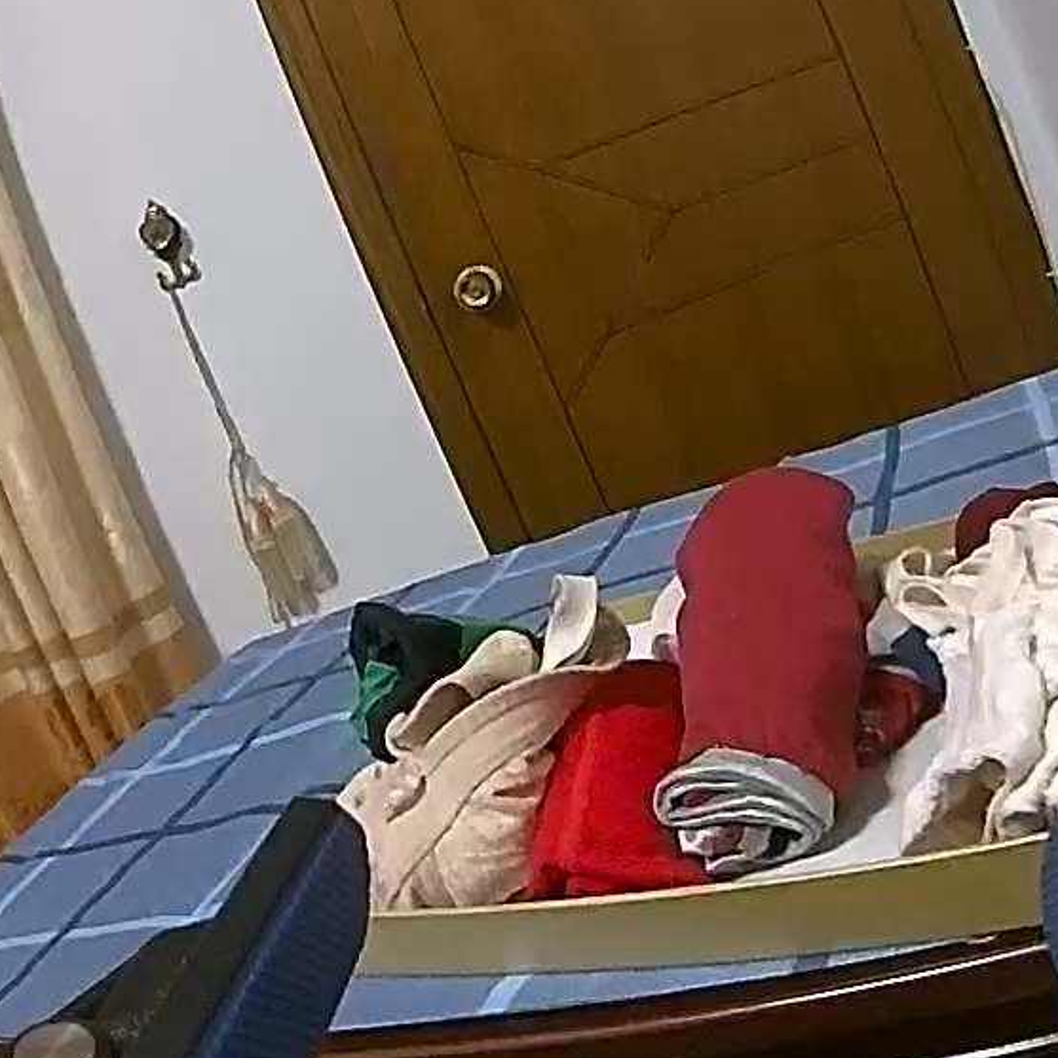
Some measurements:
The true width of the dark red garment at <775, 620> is 68 millimetres.
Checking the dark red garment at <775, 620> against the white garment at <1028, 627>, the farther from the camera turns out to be the dark red garment.
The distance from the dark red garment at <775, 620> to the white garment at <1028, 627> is 105 millimetres.
